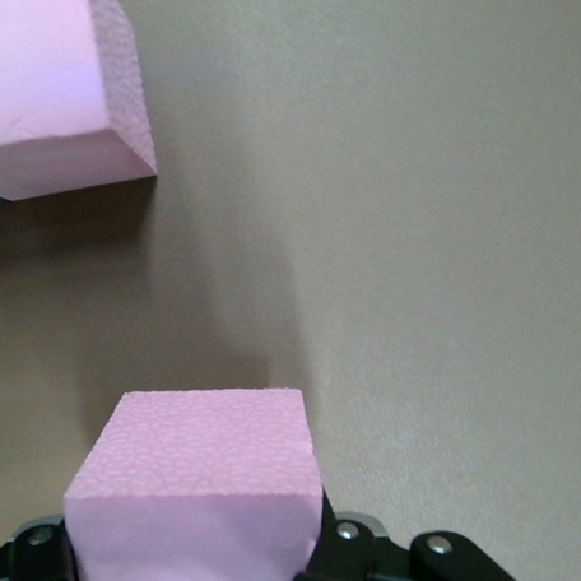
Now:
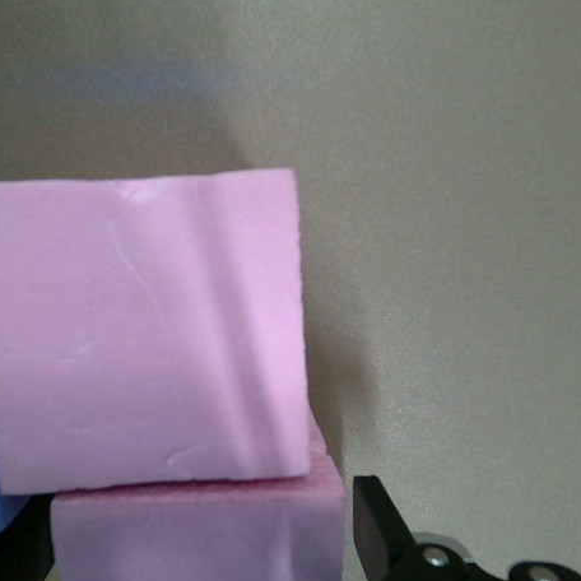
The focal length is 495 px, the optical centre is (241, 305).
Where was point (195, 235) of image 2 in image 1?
out of view
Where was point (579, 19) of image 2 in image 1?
out of view
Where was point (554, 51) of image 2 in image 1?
out of view
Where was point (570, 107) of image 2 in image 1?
out of view
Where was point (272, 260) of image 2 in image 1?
out of view
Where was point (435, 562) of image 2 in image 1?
on the gripper
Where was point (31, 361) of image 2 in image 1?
out of view
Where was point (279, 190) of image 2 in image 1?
out of view
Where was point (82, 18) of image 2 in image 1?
out of view
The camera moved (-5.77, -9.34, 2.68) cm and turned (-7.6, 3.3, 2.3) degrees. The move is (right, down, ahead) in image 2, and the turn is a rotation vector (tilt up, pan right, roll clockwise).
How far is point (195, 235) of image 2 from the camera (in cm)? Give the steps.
In image 1: out of view, so can't triangulate
Estimated depth ≈ 8.8 cm
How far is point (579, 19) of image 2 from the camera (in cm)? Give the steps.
In image 1: out of view, so can't triangulate
Estimated depth ≈ 14.2 cm
